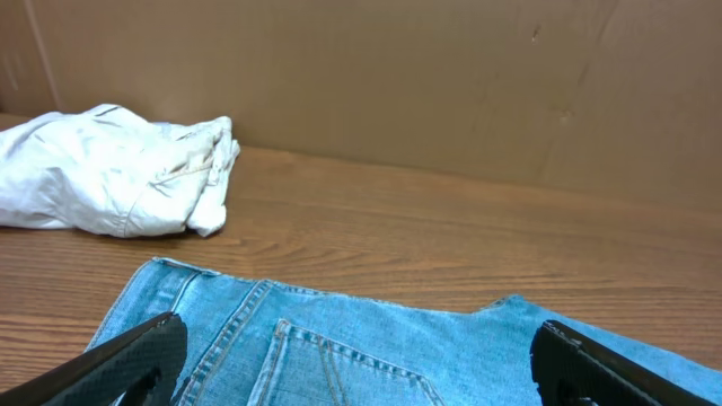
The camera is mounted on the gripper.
Is the jeans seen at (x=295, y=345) right of the gripper or left of it? left
Fingers closer to the cream-white garment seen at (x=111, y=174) or the pocket seen at (x=317, y=372)? pocket
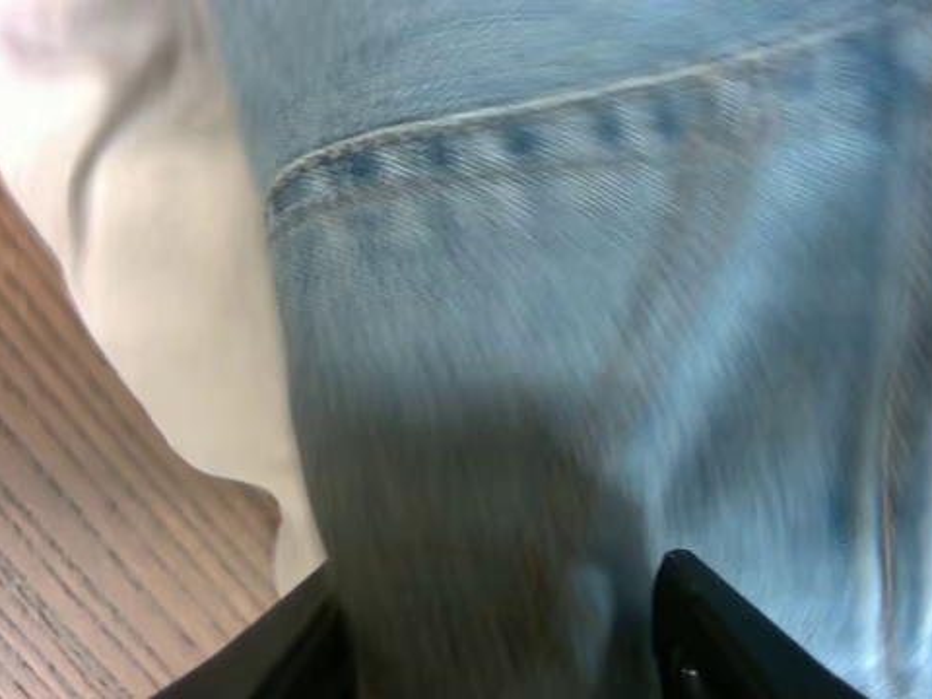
Is the cream-white garment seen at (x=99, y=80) right of the gripper or left of it? left
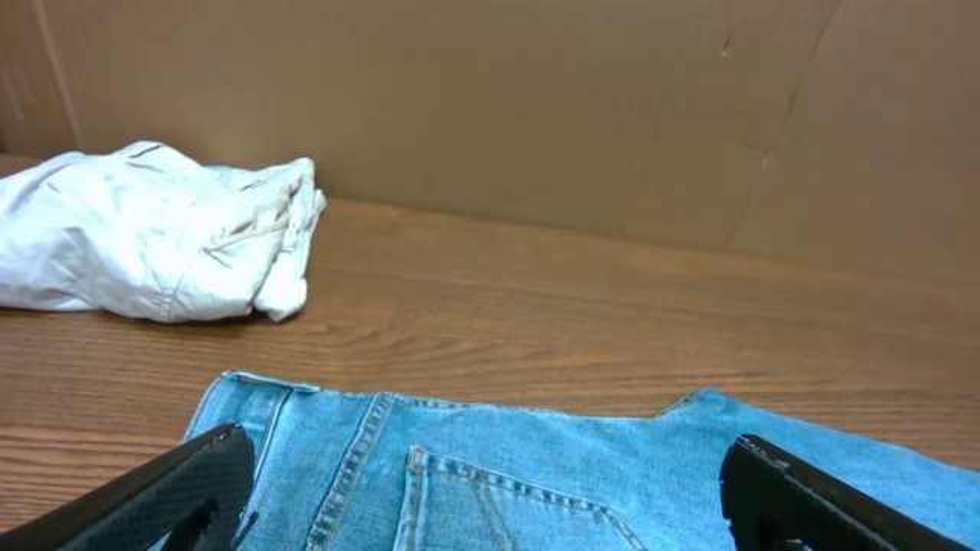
Is the cream-white garment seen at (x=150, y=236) right of the gripper or left of it? left
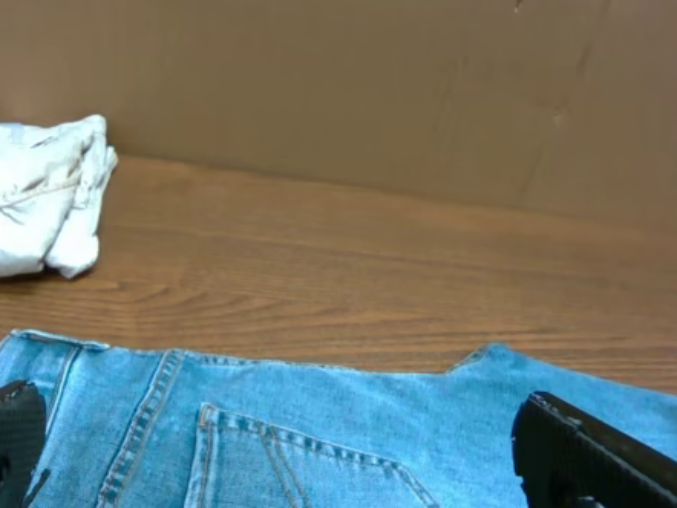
Is the jeans seen at (x=184, y=429) right of the gripper or left of it? left
